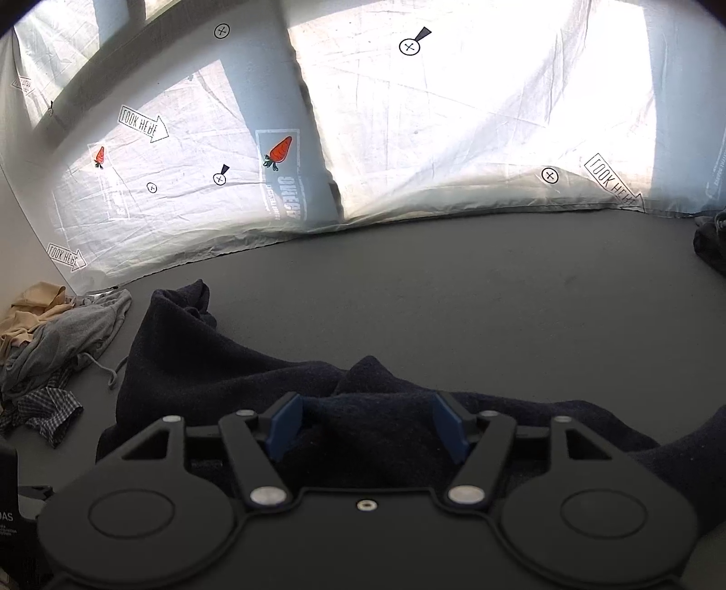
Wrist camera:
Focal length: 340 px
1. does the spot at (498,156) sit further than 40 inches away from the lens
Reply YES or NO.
NO
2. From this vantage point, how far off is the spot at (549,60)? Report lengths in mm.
329 millimeters
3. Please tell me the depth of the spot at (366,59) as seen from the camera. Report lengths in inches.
15.1 inches
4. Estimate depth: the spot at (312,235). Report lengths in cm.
59.7 centimeters
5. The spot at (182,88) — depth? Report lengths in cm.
42.6 centimeters
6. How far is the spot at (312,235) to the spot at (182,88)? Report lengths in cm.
38.2 centimeters
